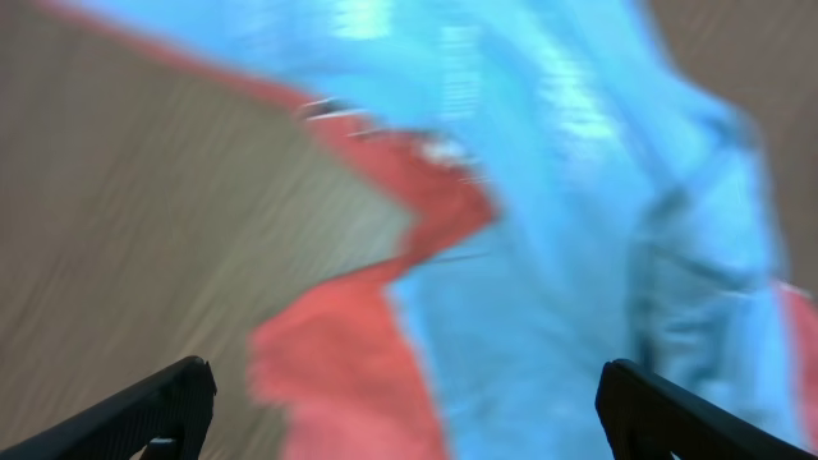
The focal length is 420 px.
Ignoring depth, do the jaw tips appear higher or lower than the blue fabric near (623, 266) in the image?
lower
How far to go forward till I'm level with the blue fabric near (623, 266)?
about 0.126 m
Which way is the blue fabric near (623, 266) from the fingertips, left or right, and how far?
right 0.118 m
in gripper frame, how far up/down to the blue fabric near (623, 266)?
down 0.041 m
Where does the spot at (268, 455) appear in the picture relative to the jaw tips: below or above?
below
